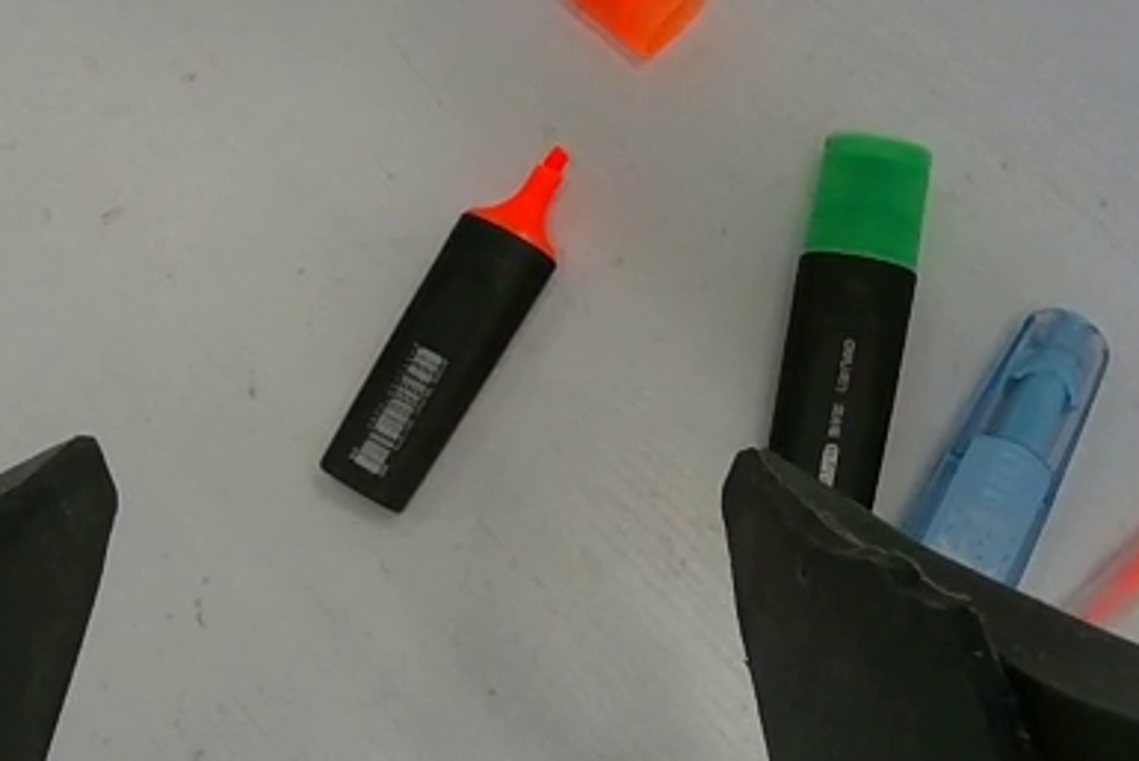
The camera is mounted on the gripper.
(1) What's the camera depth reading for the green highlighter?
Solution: Approximately 269 mm.
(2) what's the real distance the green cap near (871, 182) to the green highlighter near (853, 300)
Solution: It's about 31 mm.
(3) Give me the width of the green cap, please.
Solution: About 25 mm across.
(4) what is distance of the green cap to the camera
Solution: Estimated at 277 mm.
